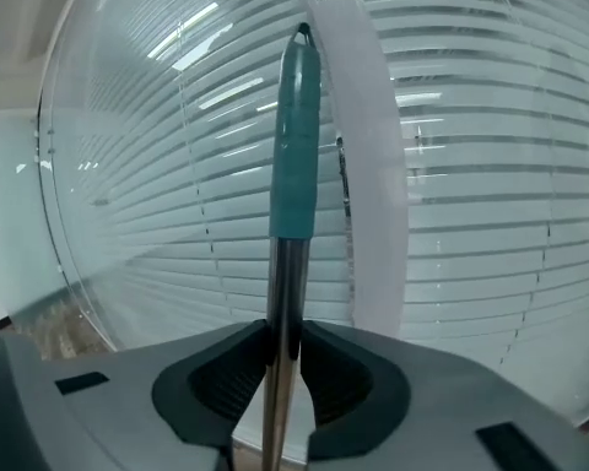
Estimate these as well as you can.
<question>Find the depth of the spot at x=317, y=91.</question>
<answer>0.088 meters</answer>
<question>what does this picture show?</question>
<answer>a gripper is holding a metal shaft with a teal handle in front of white blinds.</answer>
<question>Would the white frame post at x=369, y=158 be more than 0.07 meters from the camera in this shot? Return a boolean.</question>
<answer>true</answer>
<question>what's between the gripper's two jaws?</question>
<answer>a shiny metal shaft</answer>
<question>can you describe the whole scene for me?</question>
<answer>a gray gripper with black jaws holds a utensil upright, with its metal shaft at the bottom and its teal handle at the top. behind it are white horizontal blinds with a pale vertical post running between two sections. bright light reflections show up near the top, and the view is curved like a wide-angle lens.</answer>
